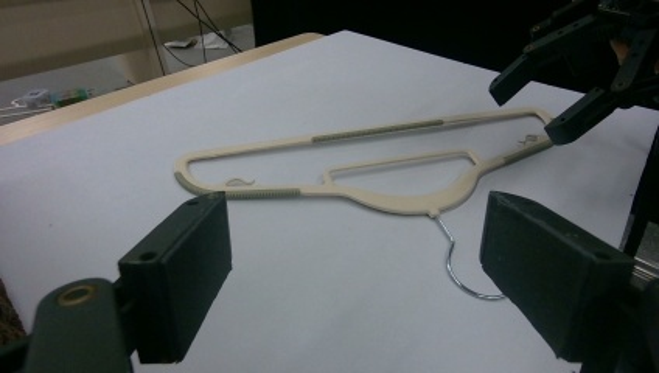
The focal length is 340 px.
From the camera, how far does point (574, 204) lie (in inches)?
11.61

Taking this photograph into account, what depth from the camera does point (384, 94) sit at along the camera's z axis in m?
0.452

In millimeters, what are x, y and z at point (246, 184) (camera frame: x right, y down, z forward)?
(-75, -2, 305)

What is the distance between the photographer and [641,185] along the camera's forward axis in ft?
1.053

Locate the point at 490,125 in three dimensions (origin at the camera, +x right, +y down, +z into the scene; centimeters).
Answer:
(19.0, -7.3, 39.7)

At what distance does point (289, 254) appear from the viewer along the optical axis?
0.810 feet

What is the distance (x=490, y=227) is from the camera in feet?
0.314

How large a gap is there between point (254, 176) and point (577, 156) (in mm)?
334

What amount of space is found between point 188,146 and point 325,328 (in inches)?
9.41

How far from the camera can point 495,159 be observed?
34.0cm

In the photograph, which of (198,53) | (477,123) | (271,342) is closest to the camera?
(271,342)

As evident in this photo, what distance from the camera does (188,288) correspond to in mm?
74

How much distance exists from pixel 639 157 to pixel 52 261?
543 mm

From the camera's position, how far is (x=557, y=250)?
72mm

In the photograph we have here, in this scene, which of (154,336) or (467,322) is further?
(467,322)

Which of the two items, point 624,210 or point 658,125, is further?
point 658,125

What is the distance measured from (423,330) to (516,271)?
0.452 feet

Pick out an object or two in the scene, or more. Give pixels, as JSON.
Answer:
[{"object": "hanger", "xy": [366, 167]}]
